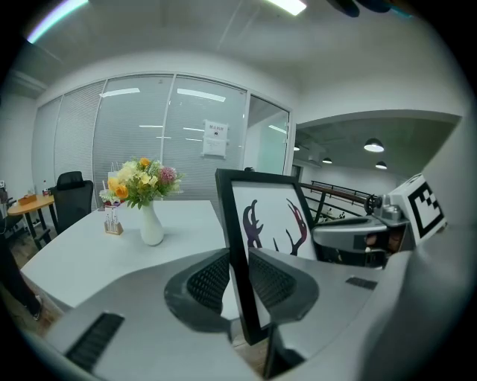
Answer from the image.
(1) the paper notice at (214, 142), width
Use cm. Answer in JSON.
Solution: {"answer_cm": 32.6}
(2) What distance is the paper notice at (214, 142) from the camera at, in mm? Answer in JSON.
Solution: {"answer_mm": 1444}
